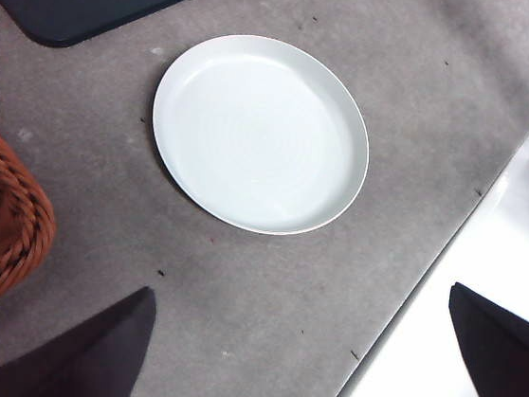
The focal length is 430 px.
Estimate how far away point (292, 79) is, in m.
0.407
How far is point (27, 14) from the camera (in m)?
0.332
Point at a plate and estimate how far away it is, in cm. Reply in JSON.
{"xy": [260, 130], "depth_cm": 37.4}
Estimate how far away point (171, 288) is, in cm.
30.4
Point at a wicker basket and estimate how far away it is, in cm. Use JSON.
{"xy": [24, 216], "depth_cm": 23.0}
